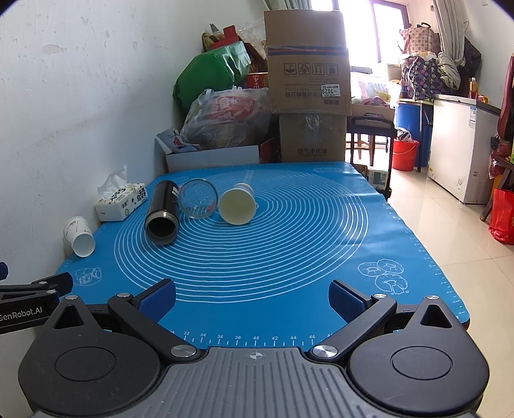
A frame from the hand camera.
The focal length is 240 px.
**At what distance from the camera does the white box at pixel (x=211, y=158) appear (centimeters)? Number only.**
78.0

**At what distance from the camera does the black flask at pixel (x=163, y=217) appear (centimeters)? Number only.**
36.9

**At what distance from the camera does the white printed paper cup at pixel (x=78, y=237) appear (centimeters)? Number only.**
35.6

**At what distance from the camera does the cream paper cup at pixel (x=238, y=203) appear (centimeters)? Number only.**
41.8

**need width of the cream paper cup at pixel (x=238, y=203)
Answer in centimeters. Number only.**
7.0

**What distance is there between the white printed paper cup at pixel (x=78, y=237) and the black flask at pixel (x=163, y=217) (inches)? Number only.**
7.2

